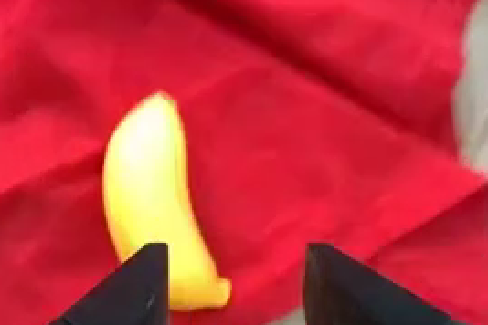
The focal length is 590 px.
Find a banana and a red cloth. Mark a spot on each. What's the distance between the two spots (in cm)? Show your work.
Banana: pixel (158, 194), depth ≈ 24.8 cm
Red cloth: pixel (61, 41), depth ≈ 26.7 cm
Offset across the image ≈ 8.2 cm
Depth offset = 26.7 − 24.8 = 1.9 cm
Straight-line distance = √(offset across the image² + depth offset²) = √(8.2² + 1.9²) = 8.4 cm
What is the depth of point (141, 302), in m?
0.08
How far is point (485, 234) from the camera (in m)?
0.31
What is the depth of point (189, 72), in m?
0.28
